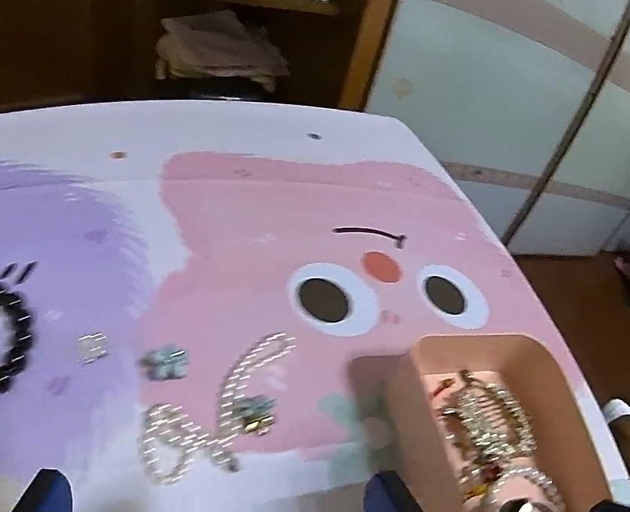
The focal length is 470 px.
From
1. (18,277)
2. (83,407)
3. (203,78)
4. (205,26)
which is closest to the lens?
(83,407)

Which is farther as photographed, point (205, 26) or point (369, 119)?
point (205, 26)

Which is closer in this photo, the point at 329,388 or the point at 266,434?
the point at 266,434

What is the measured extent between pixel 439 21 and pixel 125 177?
2.729 ft

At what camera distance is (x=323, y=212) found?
419mm

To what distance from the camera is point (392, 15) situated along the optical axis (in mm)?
882

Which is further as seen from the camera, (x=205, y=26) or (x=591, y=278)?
(x=591, y=278)

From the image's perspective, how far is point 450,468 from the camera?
218mm

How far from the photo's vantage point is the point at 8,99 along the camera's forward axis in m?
1.247

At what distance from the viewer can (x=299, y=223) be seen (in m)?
0.397

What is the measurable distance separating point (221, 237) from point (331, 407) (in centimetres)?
15.7

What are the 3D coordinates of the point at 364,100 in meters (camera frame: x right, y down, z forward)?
(0.122, -0.350, 1.026)

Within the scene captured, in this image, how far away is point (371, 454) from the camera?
262 millimetres

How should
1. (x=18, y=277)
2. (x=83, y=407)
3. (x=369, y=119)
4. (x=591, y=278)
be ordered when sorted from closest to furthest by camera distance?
(x=83, y=407)
(x=18, y=277)
(x=369, y=119)
(x=591, y=278)

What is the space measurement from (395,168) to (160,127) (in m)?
0.254

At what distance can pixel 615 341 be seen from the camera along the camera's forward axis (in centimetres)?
162.9

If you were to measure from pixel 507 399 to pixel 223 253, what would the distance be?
9.32 inches

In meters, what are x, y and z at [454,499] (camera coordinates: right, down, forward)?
(0.076, 0.117, 0.211)

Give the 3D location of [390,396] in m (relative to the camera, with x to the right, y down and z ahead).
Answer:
(0.049, 0.085, 0.285)

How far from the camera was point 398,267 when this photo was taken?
0.394m

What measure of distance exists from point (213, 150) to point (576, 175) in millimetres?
1480

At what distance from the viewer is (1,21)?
106.8cm

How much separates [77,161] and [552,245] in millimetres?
1828
